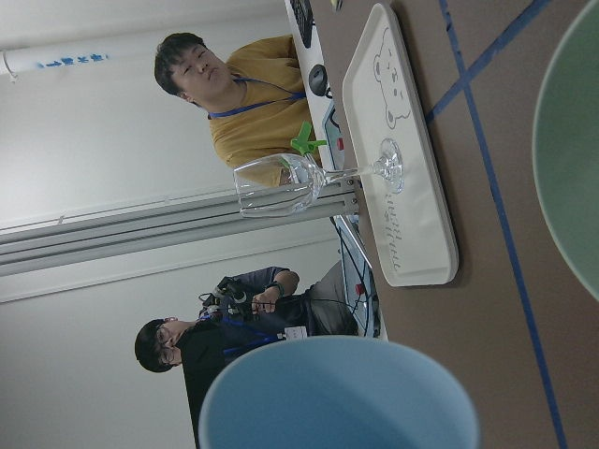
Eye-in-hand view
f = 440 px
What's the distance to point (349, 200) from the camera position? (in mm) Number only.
719

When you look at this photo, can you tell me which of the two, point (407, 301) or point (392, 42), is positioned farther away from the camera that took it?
point (407, 301)

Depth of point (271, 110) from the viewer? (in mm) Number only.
1532

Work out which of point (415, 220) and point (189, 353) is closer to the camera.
point (415, 220)

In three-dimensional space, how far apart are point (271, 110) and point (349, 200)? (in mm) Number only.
910

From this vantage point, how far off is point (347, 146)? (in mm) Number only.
732

